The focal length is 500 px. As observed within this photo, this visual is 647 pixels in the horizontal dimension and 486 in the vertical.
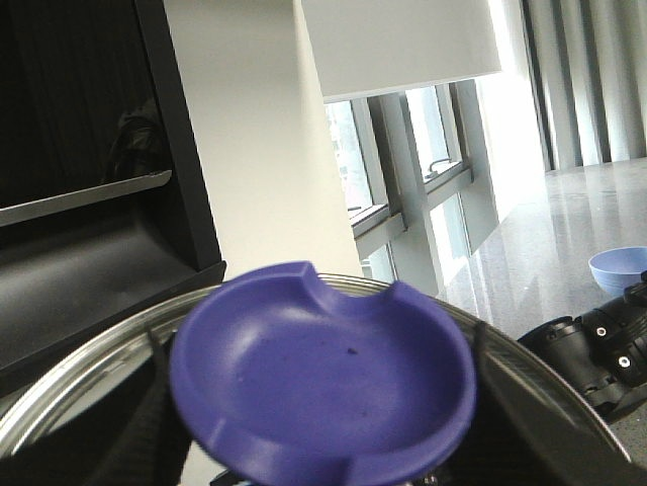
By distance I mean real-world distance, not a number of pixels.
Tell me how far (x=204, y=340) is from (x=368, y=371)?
3.6 cm

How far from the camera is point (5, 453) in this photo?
0.209 ft

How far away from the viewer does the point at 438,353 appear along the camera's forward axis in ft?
0.34

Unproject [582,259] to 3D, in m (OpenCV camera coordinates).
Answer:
(0.604, 0.086, 1.173)

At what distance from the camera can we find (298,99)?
769mm

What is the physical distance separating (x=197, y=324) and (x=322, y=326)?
0.03 meters

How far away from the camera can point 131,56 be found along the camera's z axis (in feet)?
1.49

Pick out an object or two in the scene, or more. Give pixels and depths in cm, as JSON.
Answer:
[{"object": "pale-blue bowl", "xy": [619, 267], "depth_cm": 95.1}]

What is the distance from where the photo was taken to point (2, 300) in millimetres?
380

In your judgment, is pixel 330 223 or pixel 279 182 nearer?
pixel 279 182

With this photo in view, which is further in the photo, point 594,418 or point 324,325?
point 324,325

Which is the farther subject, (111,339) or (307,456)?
(111,339)

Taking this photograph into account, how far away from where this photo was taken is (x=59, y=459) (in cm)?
6.6

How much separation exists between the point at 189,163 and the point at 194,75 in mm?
163

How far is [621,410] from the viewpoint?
0.29m

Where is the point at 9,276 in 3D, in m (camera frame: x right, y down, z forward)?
(-0.245, 0.042, 0.392)

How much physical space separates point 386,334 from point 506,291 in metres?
1.05

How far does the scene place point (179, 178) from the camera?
477 mm
